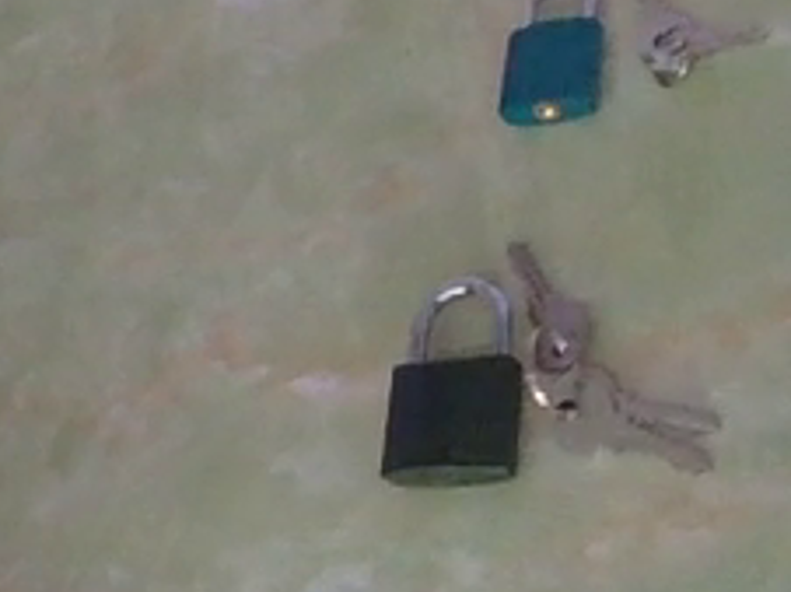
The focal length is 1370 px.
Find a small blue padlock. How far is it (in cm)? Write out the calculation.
Location: (551, 75)
Edges: (509, 50), (603, 50)
Size in pixels = 603 - 509 = 94 px
Actual size ≈ 2.5 cm
Depth = focal length · actual size / size in pixels = 1370 · 2.5 / 94 = 36.4 cm
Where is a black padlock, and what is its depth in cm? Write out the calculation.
Location: (456, 408)
Edges: (395, 378), (524, 387)
Size in pixels = √((524 - 395)² + (387 - 378)²) = 129 px
Actual size ≈ 3.2 cm
Depth = focal length · actual size / size in pixels = 1370 · 3.2 / 129 = 34.0 cm
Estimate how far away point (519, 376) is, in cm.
31.6
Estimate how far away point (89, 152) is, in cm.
44.4
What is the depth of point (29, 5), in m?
0.497
